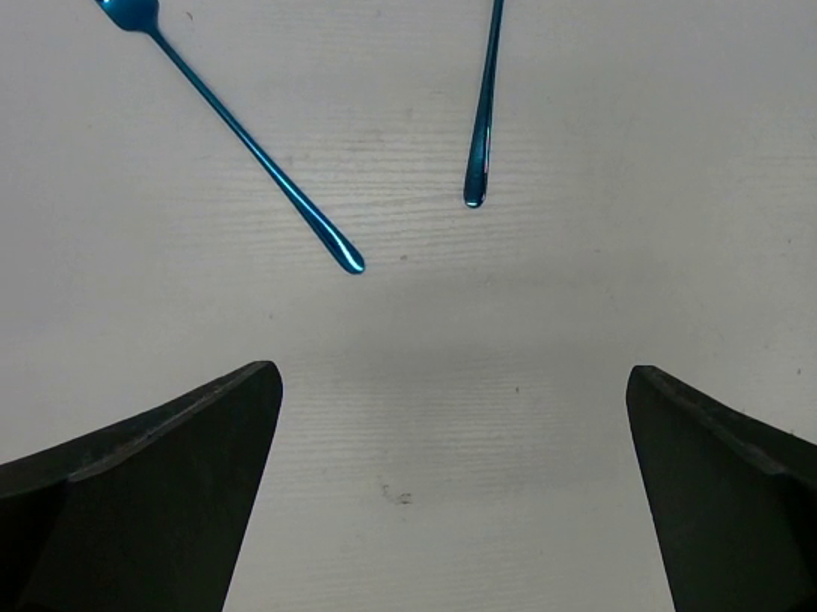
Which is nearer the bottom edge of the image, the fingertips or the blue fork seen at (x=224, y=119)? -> The fingertips.
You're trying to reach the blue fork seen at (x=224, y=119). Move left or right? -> Left.
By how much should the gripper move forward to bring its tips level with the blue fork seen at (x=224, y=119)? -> 17.4 cm.
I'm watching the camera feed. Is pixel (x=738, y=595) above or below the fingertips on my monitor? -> Below.
